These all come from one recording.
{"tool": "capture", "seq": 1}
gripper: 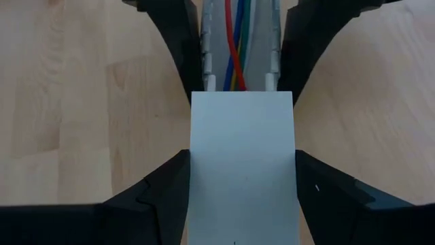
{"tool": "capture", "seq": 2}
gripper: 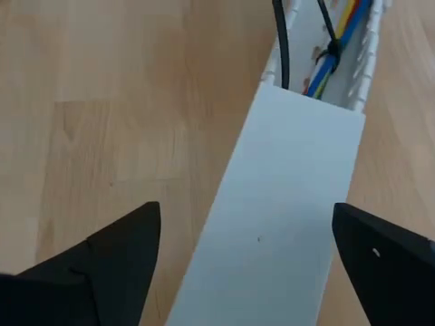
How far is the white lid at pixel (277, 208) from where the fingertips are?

0.5 inches

